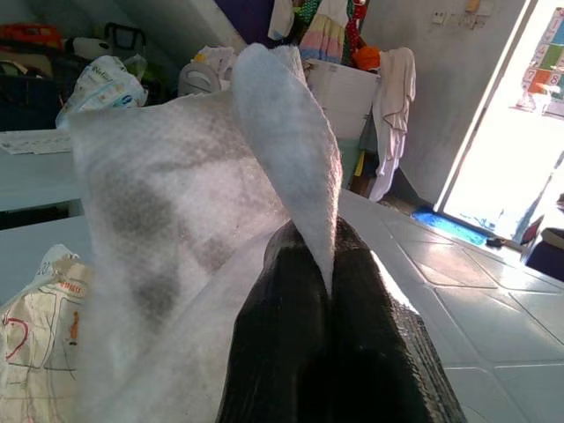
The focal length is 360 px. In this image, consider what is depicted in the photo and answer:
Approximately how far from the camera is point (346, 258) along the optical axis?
0.065 meters

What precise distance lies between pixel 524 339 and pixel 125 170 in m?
0.406

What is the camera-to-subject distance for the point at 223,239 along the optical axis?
12.0 cm

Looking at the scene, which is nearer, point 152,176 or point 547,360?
point 152,176

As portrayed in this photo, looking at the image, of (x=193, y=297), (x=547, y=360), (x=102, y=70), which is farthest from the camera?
(x=102, y=70)

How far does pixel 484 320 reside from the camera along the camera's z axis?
0.373 m

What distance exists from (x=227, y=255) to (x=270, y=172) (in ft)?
0.161

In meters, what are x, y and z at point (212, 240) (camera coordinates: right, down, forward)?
(-0.022, 0.011, 0.119)

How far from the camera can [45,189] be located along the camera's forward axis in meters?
0.941

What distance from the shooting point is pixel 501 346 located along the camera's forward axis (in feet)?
1.093

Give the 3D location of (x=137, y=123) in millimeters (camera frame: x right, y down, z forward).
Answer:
(-45, -27, 114)

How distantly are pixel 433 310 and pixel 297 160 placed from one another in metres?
0.356

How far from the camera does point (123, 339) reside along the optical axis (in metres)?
0.109

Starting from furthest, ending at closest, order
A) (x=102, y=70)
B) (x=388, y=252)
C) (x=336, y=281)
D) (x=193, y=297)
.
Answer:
(x=102, y=70)
(x=388, y=252)
(x=193, y=297)
(x=336, y=281)

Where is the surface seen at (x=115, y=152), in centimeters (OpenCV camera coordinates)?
(-5.1, -1.7, 11.1)

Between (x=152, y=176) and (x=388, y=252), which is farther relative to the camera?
(x=388, y=252)

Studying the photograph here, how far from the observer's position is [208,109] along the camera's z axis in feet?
0.390

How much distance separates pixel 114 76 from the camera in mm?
1541

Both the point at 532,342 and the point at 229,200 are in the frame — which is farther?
the point at 532,342

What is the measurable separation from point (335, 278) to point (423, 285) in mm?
395

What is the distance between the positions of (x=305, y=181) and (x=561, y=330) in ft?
1.494

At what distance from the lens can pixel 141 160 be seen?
11.1 centimetres

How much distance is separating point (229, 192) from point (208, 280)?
0.030m
